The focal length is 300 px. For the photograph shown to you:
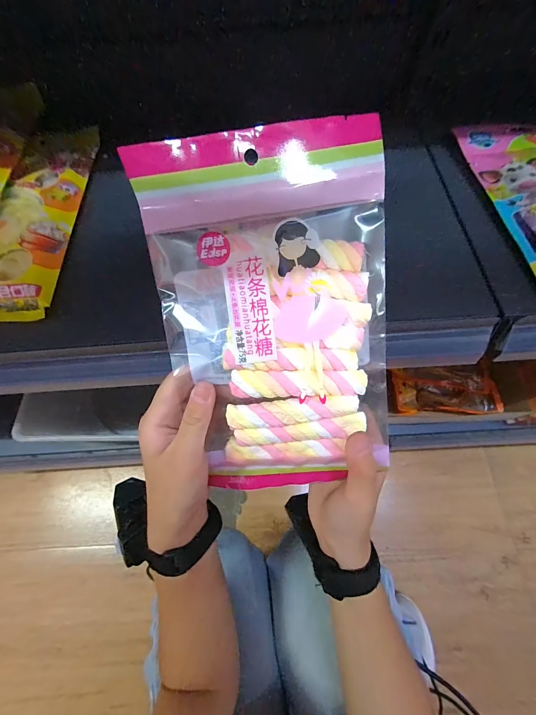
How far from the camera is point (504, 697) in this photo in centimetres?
54.9

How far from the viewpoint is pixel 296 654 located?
0.334 metres

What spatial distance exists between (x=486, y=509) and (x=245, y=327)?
0.790 metres

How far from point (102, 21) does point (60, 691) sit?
118.8cm

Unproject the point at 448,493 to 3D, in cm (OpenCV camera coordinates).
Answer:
(41.5, 31.4, 68.2)

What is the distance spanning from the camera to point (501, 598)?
60.5cm

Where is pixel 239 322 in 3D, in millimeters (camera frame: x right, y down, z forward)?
(-17, -21, 178)

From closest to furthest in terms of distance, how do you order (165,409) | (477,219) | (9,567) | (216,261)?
(216,261) < (165,409) < (477,219) < (9,567)

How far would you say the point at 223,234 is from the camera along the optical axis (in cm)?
17.1

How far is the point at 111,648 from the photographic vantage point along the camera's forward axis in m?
0.598

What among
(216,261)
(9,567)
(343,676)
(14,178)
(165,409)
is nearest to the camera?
(216,261)

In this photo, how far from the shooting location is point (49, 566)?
674 mm

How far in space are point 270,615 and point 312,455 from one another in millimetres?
294

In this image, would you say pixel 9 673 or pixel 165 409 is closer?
pixel 165 409

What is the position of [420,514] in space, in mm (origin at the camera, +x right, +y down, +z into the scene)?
(344, 354, 666)

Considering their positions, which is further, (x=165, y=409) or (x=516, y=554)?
(x=516, y=554)

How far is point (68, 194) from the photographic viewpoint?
34.2cm

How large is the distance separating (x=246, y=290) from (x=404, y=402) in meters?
0.515

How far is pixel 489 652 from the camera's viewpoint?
576 mm

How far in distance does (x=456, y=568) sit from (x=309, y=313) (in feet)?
2.471

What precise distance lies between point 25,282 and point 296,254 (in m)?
0.275

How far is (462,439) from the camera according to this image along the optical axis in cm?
60.9

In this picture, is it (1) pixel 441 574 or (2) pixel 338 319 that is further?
(1) pixel 441 574
